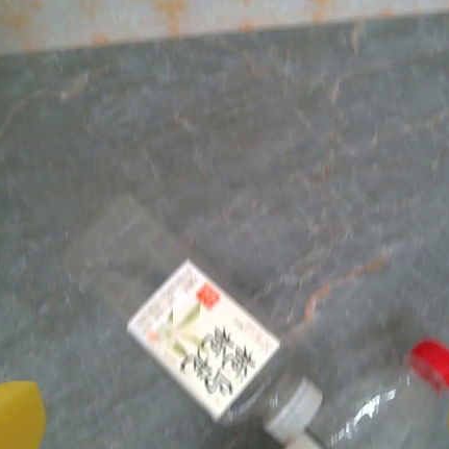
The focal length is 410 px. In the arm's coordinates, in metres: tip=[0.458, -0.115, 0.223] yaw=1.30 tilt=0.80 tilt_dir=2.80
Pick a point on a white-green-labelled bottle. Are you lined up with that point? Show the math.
White-green-labelled bottle: at (204, 340)
Where the gripper would land if lowered vertically: (233, 400)
Gap right in the image ≈ -0.018 m
Gap up in the image ≈ 0.034 m
Image right, in the arm's axes = (cos(yaw), sin(yaw)) = (cos(1.30), sin(1.30)) = (0.267, 0.964)
Image up, in the arm's axes = (-sin(yaw), cos(yaw)) = (-0.964, 0.267)
Move = gap right × image right + gap up × image up = -0.018 × (0.267, 0.964) + 0.034 × (-0.964, 0.267) = (-0.038, -0.008) m
New position = tip + move = (0.458, -0.115) + (-0.038, -0.008) = (0.420, -0.123) m
Length of the move = √((-0.038)² + (-0.008)²) = 0.039 m
Lined up (within 0.02 m)? 0.039 ≥ 0.02, so no
